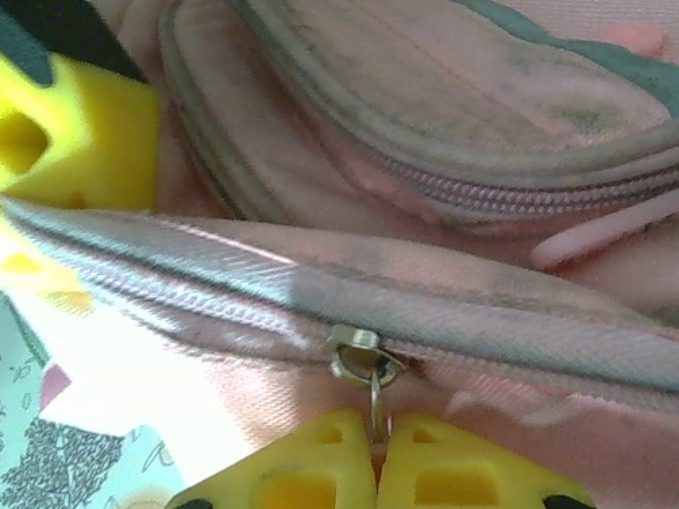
Would you say the zip track at x=514, y=371 is behind the spot at pixel x=143, y=174, depth-wise, from the camera's view? Answer yes or no.
no
Work out which of the spot at pixel x=203, y=76 and the spot at pixel x=535, y=261 is closer to the camera.
the spot at pixel x=535, y=261
What's the distance to the spot at pixel x=235, y=312 from the camera position? No need to be exact.
8 cm
